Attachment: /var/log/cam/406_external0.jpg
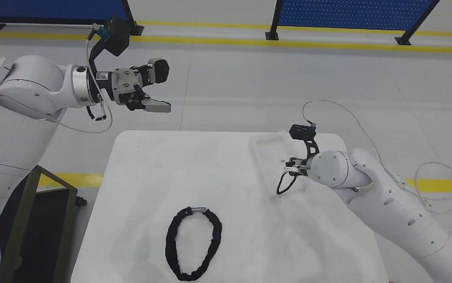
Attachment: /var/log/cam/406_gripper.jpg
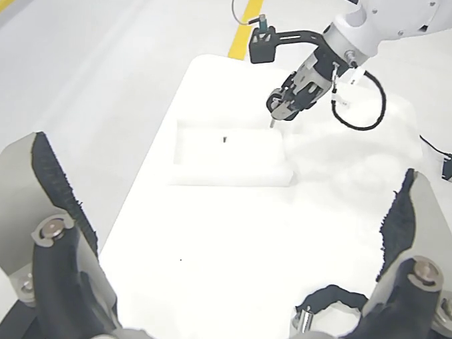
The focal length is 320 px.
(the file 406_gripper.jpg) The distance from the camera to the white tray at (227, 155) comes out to 67 cm.
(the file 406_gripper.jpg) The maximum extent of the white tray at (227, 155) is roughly 25 cm.
